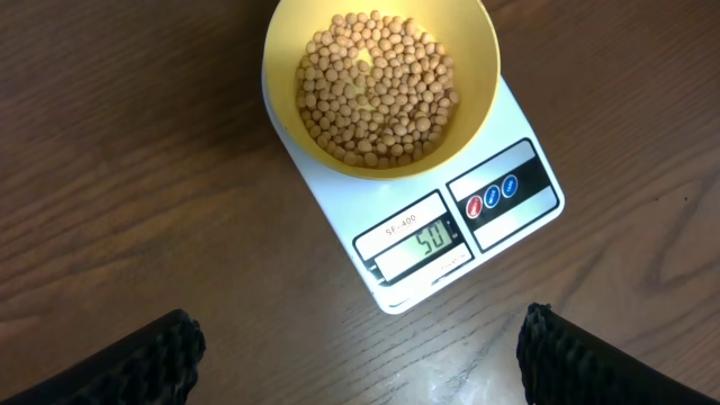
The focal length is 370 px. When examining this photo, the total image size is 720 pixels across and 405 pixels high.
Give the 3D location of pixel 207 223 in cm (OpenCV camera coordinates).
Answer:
(-10.9, 1.4, 25.5)

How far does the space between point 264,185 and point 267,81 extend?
0.091m

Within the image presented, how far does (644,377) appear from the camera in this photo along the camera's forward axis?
0.213ft

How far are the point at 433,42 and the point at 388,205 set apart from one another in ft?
0.342

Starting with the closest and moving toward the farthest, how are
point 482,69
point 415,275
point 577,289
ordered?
point 482,69
point 415,275
point 577,289

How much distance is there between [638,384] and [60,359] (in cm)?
32.1

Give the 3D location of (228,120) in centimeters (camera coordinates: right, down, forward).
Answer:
(-9.5, -5.9, 25.9)

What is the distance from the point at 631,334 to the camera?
27.3 centimetres

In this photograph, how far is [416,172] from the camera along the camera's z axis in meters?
0.198

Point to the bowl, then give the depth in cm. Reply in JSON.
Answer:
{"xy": [467, 78], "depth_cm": 21.1}

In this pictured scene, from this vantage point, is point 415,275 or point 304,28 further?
point 415,275

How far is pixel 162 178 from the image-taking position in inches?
10.02

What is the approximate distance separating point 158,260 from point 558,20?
34.4 cm

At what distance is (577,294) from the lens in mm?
271

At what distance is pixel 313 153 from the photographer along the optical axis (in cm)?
19.3

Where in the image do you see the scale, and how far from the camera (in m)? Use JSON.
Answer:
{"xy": [512, 197], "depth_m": 0.252}

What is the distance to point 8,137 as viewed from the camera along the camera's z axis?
24.9 cm

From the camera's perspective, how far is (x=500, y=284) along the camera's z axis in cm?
26.8

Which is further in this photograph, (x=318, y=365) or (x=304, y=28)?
(x=318, y=365)
